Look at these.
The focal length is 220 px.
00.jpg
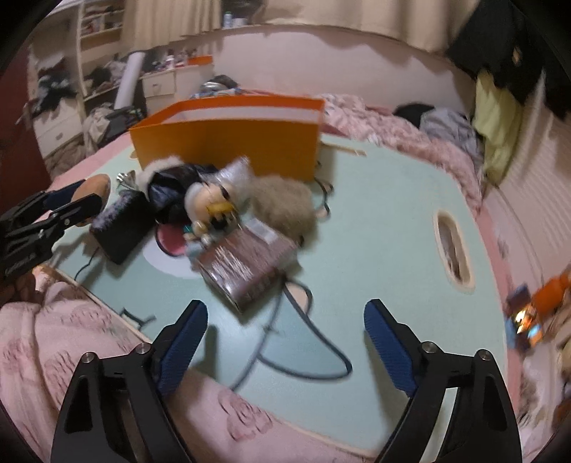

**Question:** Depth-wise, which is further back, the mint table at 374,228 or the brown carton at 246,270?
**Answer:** mint table

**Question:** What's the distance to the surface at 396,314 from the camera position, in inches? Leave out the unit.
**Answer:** 5.1

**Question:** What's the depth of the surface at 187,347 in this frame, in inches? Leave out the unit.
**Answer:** 3.2

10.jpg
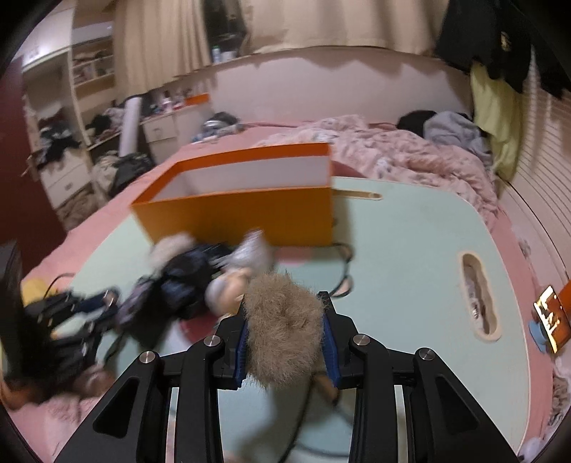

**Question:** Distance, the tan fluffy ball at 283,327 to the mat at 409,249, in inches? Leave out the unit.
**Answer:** 6.6

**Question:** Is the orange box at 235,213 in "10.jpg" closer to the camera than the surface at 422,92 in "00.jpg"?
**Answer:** yes

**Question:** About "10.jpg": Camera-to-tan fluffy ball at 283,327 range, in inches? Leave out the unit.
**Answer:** 3.6

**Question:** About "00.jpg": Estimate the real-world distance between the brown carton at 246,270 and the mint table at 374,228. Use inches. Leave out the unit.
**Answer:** 4.7

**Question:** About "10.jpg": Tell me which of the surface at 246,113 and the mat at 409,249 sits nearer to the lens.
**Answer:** mat at 409,249

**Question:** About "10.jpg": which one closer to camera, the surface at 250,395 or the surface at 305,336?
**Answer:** surface at 305,336

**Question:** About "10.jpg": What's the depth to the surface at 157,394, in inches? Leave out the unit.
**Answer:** 1.9

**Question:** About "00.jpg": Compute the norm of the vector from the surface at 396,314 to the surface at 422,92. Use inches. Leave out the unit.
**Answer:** 57.5

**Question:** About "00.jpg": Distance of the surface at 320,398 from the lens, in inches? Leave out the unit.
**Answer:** 3.7

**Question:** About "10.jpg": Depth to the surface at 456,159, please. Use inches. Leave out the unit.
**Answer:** 25.9

